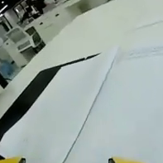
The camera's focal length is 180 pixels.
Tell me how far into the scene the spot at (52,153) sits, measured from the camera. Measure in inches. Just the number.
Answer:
8.8
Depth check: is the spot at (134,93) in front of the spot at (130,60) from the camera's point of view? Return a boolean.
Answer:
True
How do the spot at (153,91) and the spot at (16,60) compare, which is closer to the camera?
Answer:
spot at (153,91)
